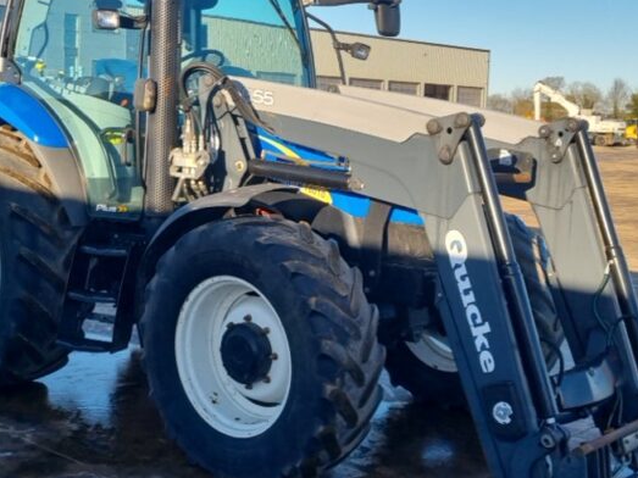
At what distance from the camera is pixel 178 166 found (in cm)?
499

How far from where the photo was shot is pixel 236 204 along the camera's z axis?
4319 mm

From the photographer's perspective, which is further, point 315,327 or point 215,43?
point 215,43

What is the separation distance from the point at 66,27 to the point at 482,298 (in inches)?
119

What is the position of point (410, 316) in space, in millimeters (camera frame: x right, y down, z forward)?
(447, 379, 4849)

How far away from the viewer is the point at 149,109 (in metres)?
4.94

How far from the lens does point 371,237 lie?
4.54 metres

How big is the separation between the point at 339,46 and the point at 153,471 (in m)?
3.04

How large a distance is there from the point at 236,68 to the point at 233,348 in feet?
5.85

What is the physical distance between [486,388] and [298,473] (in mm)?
826

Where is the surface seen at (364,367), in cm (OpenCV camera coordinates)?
(18, 50, 385)

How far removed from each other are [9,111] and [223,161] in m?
1.40

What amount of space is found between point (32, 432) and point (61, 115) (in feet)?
5.66

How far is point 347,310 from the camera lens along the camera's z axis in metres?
3.88

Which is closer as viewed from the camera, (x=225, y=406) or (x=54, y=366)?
(x=225, y=406)

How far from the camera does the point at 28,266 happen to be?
513 centimetres

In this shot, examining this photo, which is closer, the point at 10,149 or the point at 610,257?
the point at 610,257

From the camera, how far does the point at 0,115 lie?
546 cm

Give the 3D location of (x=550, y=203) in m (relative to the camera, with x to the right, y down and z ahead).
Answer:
(1.06, -0.16, 4.54)

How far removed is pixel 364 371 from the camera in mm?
3850

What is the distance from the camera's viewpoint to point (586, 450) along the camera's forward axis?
358cm
